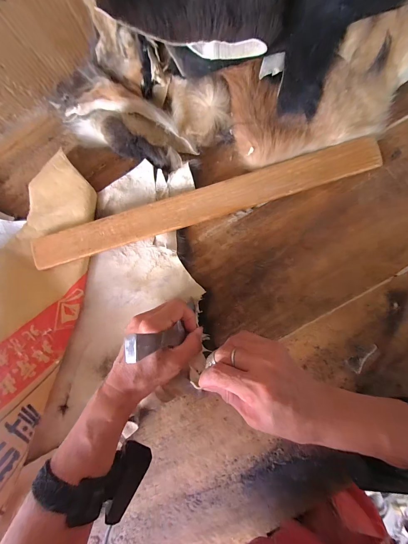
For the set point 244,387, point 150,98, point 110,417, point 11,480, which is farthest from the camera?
point 150,98

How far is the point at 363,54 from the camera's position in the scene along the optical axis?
306mm

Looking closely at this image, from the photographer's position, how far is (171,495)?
32.6 centimetres

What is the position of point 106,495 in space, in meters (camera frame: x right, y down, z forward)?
(-0.097, 0.223, 0.243)

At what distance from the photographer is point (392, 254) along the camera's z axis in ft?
1.052

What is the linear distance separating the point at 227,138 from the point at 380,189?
0.225 metres

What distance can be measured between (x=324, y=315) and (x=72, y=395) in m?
0.370

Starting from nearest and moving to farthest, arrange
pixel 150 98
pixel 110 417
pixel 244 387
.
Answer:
pixel 244 387 < pixel 110 417 < pixel 150 98

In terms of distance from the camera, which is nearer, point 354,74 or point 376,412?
point 376,412

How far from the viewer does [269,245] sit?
34.4cm

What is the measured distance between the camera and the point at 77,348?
344 mm

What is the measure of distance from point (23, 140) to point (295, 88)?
1.457ft

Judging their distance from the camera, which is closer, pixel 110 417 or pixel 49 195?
pixel 110 417

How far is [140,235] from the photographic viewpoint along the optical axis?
0.339m

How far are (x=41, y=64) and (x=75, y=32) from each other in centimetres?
7.0

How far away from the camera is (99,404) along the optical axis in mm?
250

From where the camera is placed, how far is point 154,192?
357mm

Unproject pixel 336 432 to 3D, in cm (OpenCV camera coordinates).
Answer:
(12.0, 14.5, 21.9)

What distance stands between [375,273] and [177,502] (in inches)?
15.90

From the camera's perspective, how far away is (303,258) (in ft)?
1.092

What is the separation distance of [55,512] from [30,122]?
0.544m

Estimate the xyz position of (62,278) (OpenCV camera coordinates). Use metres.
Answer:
(-0.205, 0.010, 0.351)
